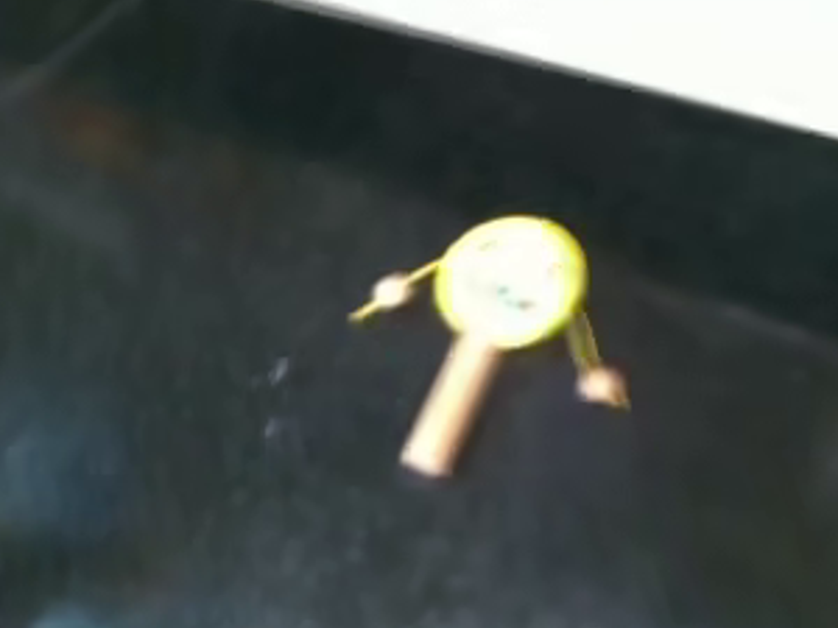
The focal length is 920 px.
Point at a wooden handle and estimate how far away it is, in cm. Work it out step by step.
Location: (467, 369)
Edge pixels: (420, 472), (481, 341)
Apparent size = √((481 − 420)² + (472 − 341)²) = 145 px
Actual size ≈ 5.4 cm
Depth = focal length × actual size / apparent size = 920 × 5.4 / 145 = 34.3 cm
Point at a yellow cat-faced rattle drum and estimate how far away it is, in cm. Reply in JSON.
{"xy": [512, 274], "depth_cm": 34.9}
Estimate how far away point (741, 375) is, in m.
0.320
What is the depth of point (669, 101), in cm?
35.1
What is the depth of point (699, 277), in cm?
33.2
